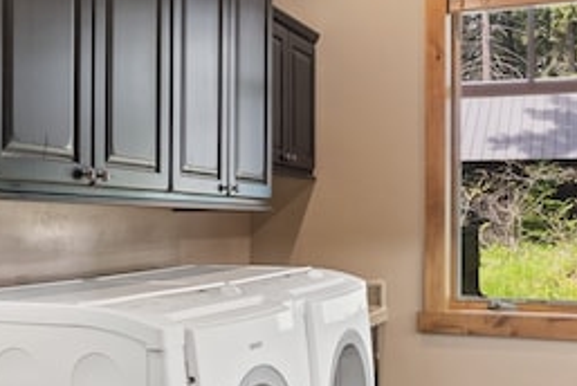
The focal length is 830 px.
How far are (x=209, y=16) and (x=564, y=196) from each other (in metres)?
1.75

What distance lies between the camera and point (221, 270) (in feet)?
10.0

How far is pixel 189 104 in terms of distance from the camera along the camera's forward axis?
2641mm

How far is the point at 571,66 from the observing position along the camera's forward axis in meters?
3.59

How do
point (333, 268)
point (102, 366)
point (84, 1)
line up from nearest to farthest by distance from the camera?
point (102, 366), point (84, 1), point (333, 268)

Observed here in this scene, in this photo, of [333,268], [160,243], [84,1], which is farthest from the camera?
[333,268]

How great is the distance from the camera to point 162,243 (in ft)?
10.7

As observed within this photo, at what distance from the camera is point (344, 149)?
3.85 m

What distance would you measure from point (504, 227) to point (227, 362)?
2144 millimetres

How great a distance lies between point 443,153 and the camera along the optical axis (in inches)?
145

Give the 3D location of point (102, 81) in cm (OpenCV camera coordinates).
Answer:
(-49, -29, 221)

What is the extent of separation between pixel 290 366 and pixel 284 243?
5.91ft

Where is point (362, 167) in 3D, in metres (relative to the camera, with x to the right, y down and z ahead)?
(0.34, -0.11, 3.82)

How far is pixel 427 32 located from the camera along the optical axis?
3738 millimetres

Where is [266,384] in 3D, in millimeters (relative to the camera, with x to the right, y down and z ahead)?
(-56, 481, 2030)

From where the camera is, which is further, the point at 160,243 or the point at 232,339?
the point at 160,243

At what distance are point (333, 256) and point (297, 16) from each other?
1145mm

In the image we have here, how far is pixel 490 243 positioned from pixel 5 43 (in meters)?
2.43

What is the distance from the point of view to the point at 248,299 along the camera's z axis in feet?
6.95

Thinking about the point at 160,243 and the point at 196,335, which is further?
the point at 160,243

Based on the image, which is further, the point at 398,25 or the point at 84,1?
the point at 398,25

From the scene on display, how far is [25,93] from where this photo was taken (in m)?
1.92

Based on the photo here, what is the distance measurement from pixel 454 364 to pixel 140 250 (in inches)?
59.2
